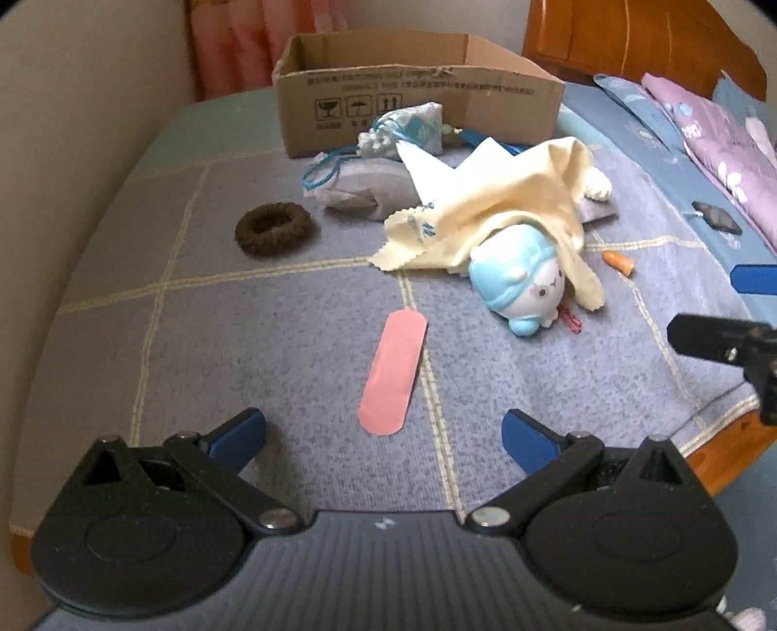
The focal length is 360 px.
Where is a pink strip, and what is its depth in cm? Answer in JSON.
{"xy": [395, 364], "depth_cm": 16.9}
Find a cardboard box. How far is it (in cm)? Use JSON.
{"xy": [335, 82], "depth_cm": 22.5}
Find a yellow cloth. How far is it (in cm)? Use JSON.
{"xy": [538, 187], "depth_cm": 15.3}
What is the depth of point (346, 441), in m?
0.147
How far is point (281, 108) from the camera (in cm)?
23.4
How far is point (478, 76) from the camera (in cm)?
23.4
